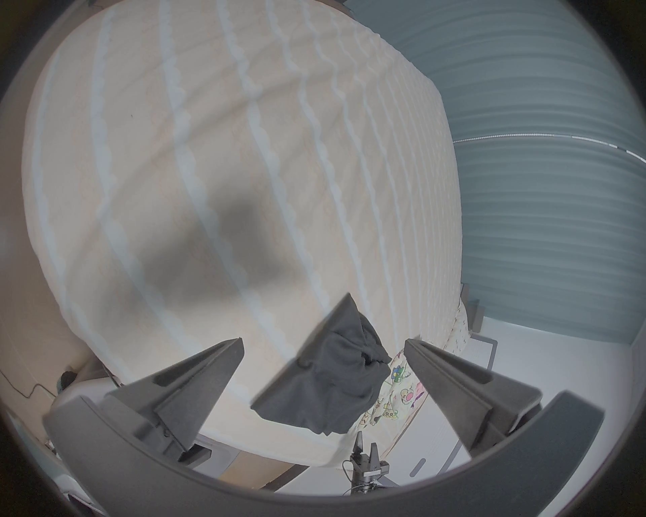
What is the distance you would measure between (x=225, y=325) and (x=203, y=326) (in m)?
0.021

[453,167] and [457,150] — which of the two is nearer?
[453,167]

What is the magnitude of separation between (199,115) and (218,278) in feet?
0.497

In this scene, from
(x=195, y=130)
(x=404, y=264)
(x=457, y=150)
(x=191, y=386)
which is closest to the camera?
(x=191, y=386)

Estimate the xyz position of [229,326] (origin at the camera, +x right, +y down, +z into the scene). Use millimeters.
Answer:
(-90, 67, 155)

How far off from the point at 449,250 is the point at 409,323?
48.9 centimetres

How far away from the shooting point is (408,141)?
14.04 inches

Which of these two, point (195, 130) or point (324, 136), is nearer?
point (195, 130)

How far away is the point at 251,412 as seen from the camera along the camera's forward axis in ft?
0.571

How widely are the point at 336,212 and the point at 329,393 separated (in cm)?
27.8

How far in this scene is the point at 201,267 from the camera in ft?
0.439

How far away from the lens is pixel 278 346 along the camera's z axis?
194 mm

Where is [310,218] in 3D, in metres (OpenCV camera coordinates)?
(-0.013, -0.047, 0.204)

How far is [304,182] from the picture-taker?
0.630 feet

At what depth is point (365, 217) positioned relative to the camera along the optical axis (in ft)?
0.878

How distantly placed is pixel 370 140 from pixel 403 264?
268 millimetres

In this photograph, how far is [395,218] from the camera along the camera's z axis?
33.2 centimetres

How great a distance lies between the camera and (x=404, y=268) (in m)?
0.386

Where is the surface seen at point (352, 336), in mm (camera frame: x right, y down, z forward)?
(48, 119, 252)

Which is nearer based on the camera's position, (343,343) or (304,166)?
(304,166)

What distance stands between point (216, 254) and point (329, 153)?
18.1 cm

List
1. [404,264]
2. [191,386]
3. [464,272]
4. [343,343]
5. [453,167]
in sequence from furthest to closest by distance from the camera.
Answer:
1. [464,272]
2. [453,167]
3. [404,264]
4. [343,343]
5. [191,386]

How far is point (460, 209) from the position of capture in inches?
36.00
